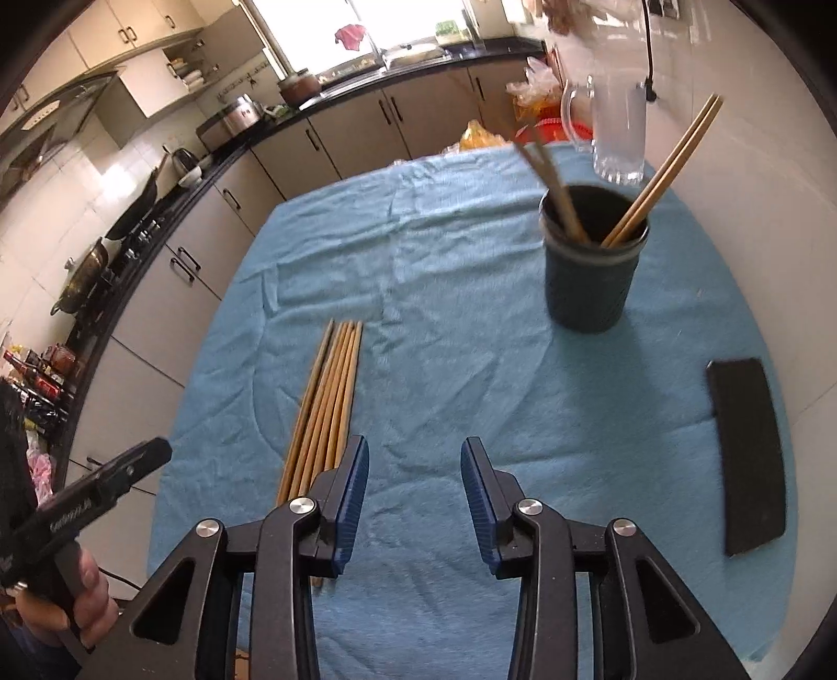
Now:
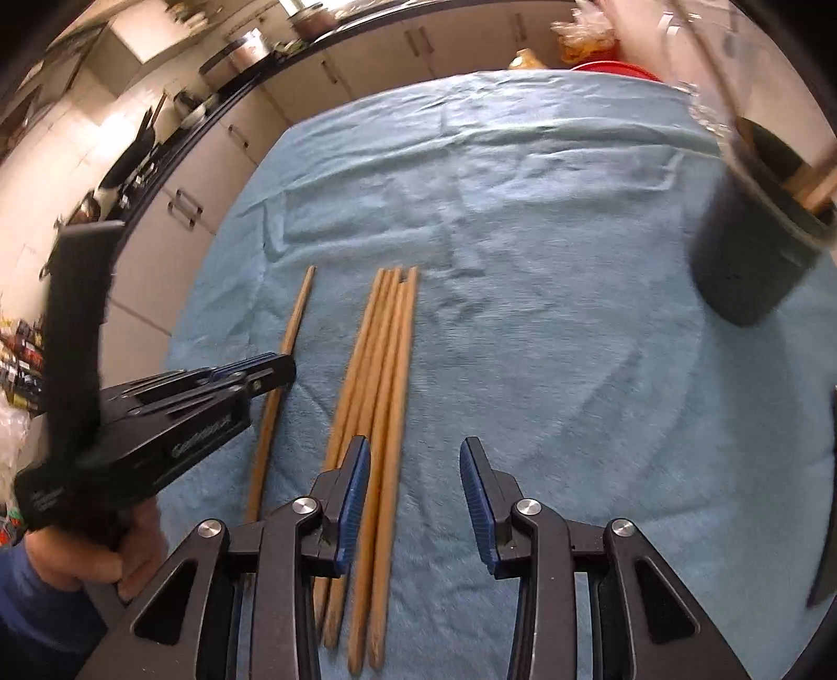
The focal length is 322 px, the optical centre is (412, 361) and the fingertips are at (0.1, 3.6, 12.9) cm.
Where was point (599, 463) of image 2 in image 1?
[466, 428]
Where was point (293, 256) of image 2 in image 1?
[285, 314]
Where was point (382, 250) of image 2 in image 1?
[342, 311]
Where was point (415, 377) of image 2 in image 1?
[357, 387]
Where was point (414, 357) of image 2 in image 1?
[357, 375]
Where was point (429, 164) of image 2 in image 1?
[376, 247]
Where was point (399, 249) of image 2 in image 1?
[352, 310]
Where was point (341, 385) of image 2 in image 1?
[315, 395]
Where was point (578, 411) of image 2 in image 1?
[452, 399]
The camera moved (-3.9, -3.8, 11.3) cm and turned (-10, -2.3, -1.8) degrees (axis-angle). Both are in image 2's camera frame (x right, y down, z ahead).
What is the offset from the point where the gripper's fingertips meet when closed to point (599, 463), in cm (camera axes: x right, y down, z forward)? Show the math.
Match in image 1: (466, 428)
Lens distortion: too large to triangulate
Depth by eye ≈ 12.7 cm
Right of the camera ≈ 8.8 cm
Down from the camera ≈ 4.7 cm
From the fingertips = (right, down, depth) − fingertips = (8.8, 4.7, 12.7) − (0.1, 3.6, 12.9) = (8.7, 1.1, -0.2) cm
Is that point where the fingertips would close? no
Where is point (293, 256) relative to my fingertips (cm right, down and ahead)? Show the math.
Match in image 1: (285, 314)
Lens distortion: small
Corrected for the turn = (285, 314) rotated by (10, 2.3, 1.8) degrees = (297, 252)
Parallax in x = 297 − 293 = 4 px, too small to triangulate
Depth by eye ≈ 24.8 cm
Right of the camera ≈ -10.0 cm
Down from the camera ≈ -8.9 cm
From the fingertips = (right, down, depth) − fingertips = (-10.0, -8.9, 24.8) − (0.1, 3.6, 12.9) = (-10.1, -12.5, 11.9) cm
Is that point where the fingertips would close? no
